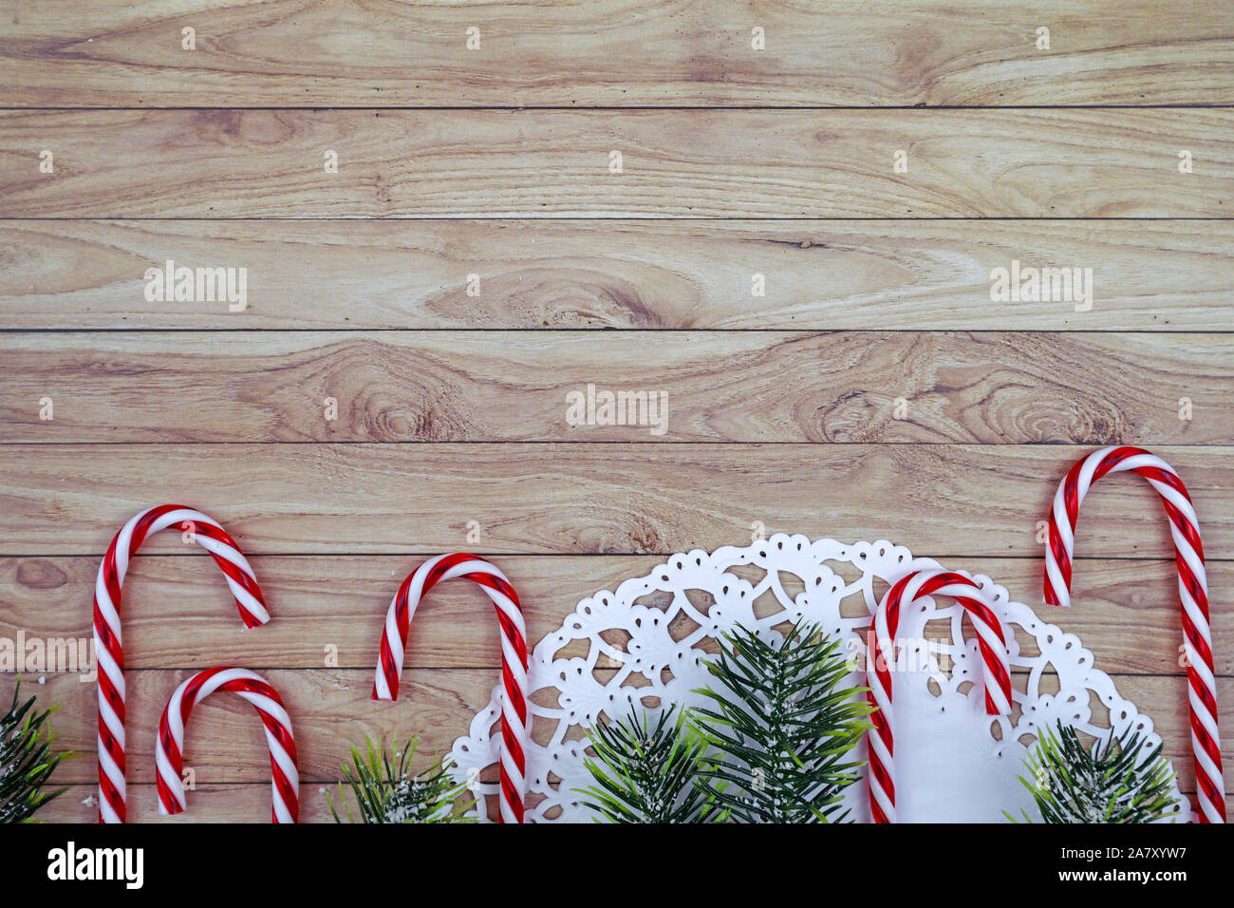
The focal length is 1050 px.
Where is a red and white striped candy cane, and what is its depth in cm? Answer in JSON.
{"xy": [1186, 595], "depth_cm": 36.0}
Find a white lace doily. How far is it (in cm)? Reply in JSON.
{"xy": [842, 603], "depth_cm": 37.3}
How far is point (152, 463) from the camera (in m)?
0.374
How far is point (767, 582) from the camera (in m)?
0.372
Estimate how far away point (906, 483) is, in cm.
37.5
